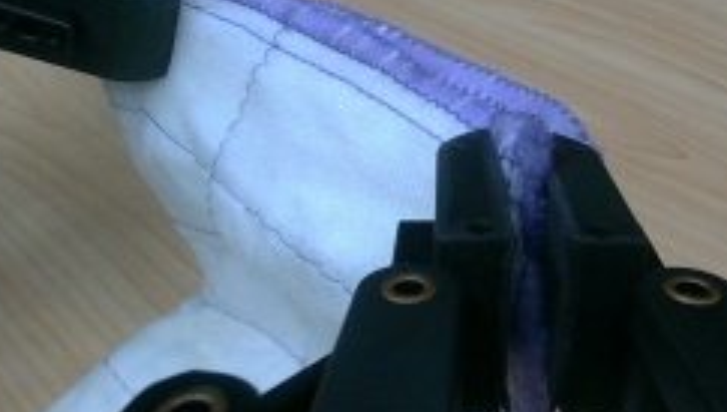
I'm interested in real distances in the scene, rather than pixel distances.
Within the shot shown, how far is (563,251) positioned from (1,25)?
12.8 cm

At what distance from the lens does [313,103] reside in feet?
0.409

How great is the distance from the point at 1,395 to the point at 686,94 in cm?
28.8

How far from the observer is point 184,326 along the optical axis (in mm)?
227

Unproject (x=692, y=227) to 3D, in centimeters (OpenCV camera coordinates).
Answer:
(12.1, 0.8, 22.9)

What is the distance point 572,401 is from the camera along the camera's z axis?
0.079 meters

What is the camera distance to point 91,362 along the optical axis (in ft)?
0.794

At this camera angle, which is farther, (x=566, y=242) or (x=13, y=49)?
(x=13, y=49)

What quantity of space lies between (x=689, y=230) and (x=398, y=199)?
164 millimetres

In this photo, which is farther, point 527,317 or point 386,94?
point 386,94

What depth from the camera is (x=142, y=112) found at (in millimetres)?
167

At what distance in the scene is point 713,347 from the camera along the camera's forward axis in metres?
0.059

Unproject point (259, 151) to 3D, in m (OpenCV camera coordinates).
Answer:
(-0.021, -0.011, 0.139)

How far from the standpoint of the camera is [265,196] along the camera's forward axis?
5.73 inches

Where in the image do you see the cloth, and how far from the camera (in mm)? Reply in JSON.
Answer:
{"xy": [307, 160], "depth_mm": 129}

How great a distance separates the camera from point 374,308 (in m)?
0.068

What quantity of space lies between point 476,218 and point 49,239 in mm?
251

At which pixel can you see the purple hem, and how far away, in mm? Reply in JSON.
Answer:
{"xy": [524, 148], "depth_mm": 92}

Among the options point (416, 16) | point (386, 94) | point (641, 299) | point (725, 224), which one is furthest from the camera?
point (416, 16)
